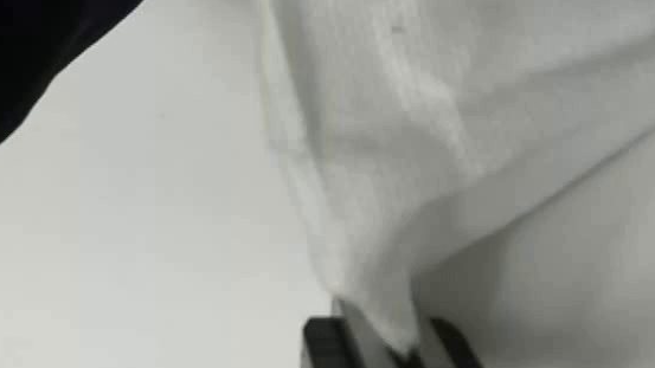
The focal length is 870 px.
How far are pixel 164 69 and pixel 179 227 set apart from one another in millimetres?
119

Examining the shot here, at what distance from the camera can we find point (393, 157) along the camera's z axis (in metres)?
0.179

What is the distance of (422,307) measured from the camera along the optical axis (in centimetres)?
17.9

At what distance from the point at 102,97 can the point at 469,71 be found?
40.5 cm

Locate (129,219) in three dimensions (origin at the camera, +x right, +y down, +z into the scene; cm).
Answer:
(-13.8, 2.4, 59.5)

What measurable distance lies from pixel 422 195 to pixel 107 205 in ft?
1.494

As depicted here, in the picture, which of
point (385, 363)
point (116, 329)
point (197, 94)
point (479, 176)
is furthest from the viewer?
point (116, 329)

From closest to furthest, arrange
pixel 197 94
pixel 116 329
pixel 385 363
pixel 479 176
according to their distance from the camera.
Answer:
1. pixel 385 363
2. pixel 479 176
3. pixel 197 94
4. pixel 116 329

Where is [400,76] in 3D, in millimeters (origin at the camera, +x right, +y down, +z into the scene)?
(14, -21, 181)

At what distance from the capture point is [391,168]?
0.178 meters

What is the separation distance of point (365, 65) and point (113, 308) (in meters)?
0.516

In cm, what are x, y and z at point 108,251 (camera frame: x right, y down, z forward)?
(-16.1, 4.9, 62.2)

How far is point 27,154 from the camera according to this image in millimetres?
604

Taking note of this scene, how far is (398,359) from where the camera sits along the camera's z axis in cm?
14.6

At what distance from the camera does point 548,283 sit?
19.1 cm

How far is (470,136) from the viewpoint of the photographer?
17.9 centimetres

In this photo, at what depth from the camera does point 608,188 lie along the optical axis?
0.191 metres

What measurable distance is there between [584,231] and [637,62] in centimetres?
3.5

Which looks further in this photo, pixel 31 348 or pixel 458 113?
pixel 31 348

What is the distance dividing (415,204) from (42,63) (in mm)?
180

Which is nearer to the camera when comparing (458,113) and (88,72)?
(458,113)

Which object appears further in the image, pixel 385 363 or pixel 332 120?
pixel 332 120

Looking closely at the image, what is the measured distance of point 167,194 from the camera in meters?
0.569
